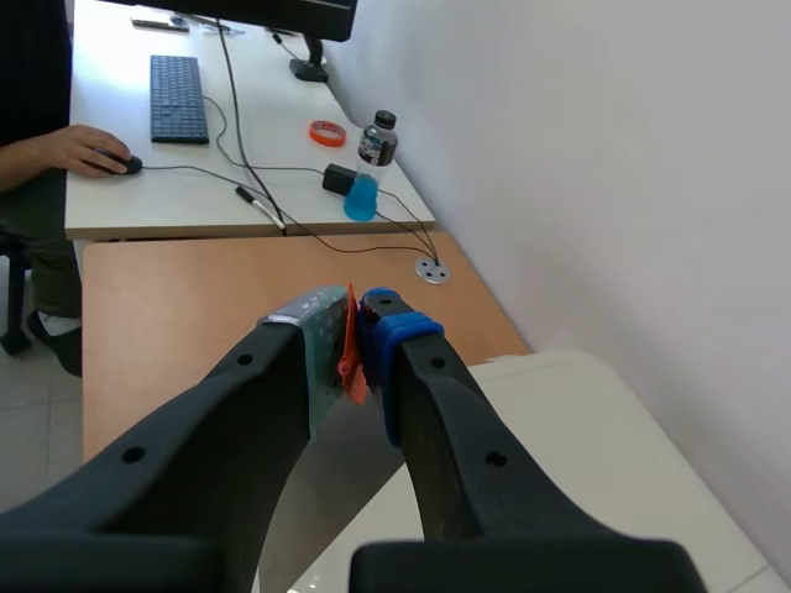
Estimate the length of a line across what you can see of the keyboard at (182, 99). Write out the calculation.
Physical size ≈ 10.9 cm
Edge pixels: (151, 100), (203, 99)
Size in the image = √((203 − 151)² + (100 − 99)²) = 52 px
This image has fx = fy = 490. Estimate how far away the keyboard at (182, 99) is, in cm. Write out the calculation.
Depth = focal length × physical size / size in the image = 490 × 10.9 / 52 = 102.7 cm
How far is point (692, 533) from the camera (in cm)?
44.7
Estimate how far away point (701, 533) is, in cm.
44.9
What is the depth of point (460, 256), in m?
1.018
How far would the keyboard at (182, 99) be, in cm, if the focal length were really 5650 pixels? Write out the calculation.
Depth = focal length × physical size / size in the image = 5650 × 10.9 / 52 = 1184.3 cm
